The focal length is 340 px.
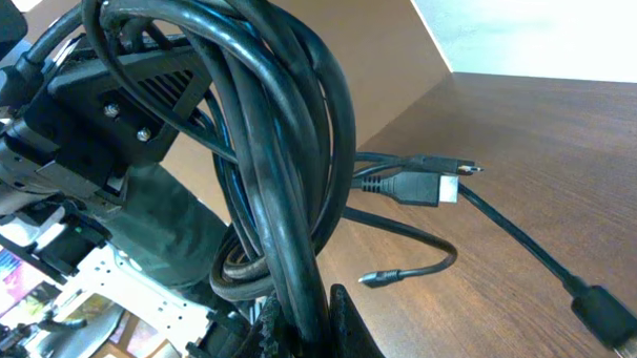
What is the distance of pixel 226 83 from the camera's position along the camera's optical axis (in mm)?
80

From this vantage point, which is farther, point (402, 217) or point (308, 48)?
point (402, 217)

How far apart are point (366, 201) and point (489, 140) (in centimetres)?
29.2

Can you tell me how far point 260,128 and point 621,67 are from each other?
0.717m

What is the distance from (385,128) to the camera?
1.040 metres

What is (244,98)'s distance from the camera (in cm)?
7.6

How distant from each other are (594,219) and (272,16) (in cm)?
50.9

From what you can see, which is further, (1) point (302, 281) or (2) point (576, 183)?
(2) point (576, 183)

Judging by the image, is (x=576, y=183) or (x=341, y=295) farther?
(x=576, y=183)

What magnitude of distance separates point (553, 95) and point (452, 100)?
10.60 inches

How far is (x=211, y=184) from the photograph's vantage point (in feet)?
3.252

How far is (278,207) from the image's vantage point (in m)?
0.074

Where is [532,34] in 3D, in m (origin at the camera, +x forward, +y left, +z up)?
(0.662, -0.420, 0.285)

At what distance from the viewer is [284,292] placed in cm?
7.7

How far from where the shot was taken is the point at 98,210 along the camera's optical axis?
0.629ft

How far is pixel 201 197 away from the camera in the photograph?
3.274 feet

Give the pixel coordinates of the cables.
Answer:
[286,149]

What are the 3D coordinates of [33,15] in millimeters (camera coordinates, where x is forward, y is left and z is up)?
(741, 622, 357)
